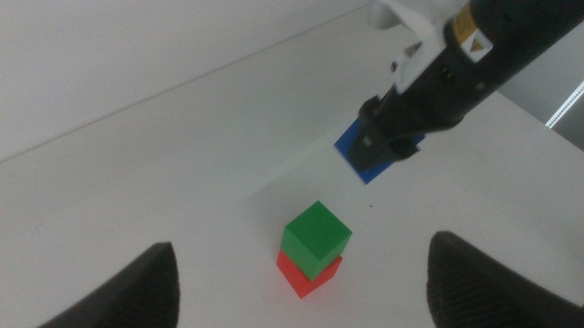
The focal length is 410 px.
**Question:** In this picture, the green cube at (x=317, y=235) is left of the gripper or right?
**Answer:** right

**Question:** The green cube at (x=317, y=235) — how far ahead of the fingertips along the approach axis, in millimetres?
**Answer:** about 250 millimetres

